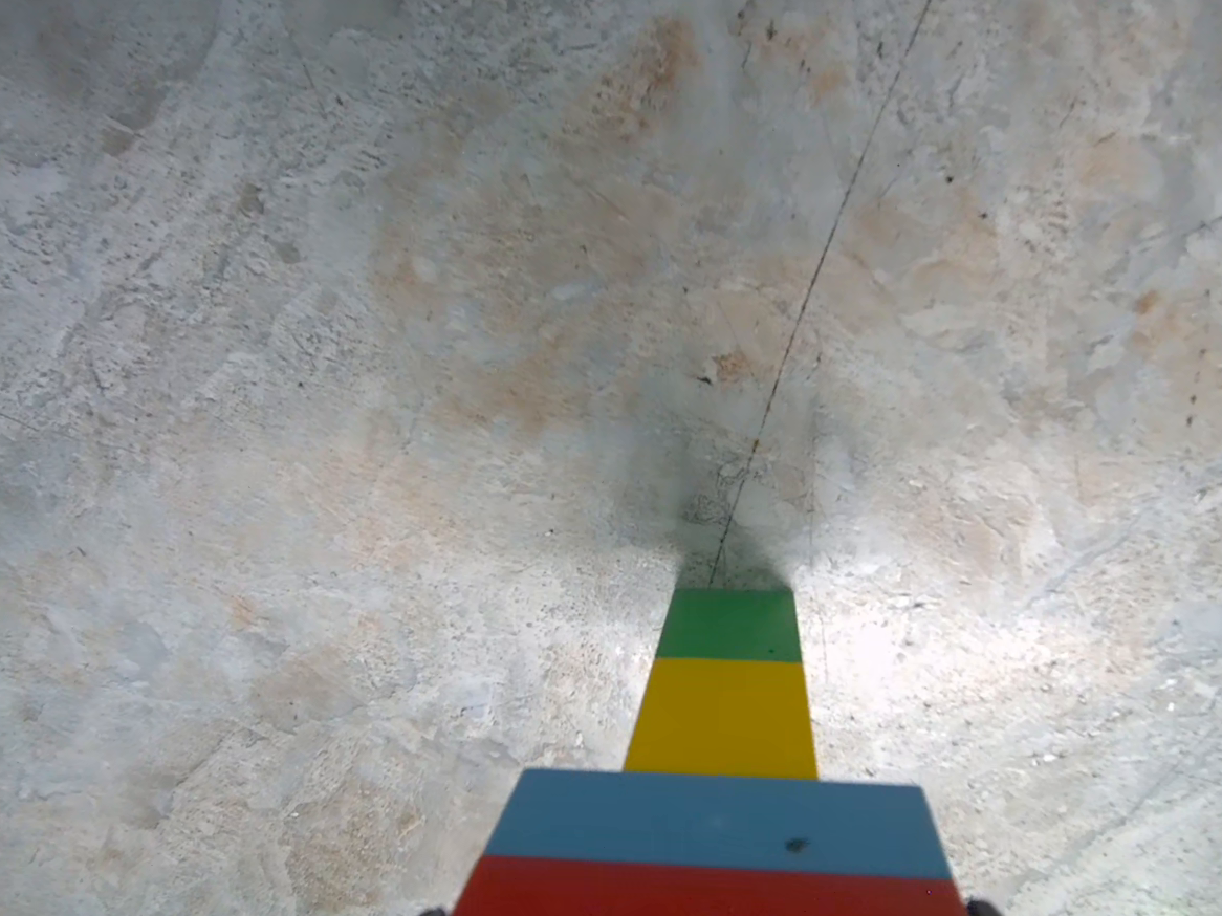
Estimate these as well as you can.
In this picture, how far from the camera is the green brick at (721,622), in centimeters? about 16.6 cm
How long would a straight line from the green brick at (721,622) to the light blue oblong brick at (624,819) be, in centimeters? about 6.9 cm
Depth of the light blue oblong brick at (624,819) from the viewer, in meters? about 0.101 m
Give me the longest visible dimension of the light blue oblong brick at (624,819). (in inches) about 2.4 in
